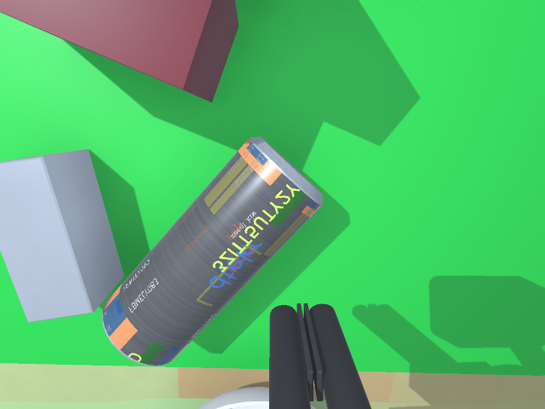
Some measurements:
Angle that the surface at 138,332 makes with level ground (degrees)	10
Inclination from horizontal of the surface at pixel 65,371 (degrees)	0
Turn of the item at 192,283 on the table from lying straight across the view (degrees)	48
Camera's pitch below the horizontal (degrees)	75
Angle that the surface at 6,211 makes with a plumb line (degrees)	90
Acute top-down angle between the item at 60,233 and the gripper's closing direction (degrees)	84
